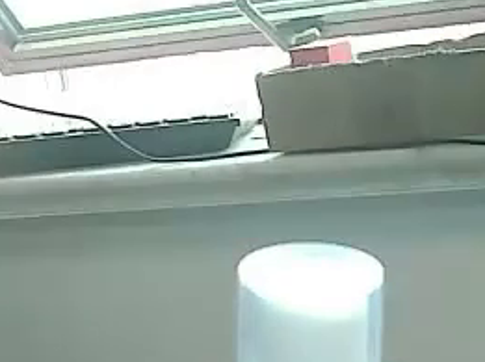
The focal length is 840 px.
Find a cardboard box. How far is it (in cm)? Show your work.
Position in the image: (484, 84)
Edge pixels: (411, 46), (423, 142)
Apparent size = √((423 - 411)² + (142 - 46)²) = 97 px
True size ≈ 5.4 cm
Distance = focal length · true size / apparent size = 840 · 5.4 / 97 = 46.8 cm
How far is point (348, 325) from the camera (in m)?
0.11
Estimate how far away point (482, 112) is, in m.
0.47
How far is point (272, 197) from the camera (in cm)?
50.7
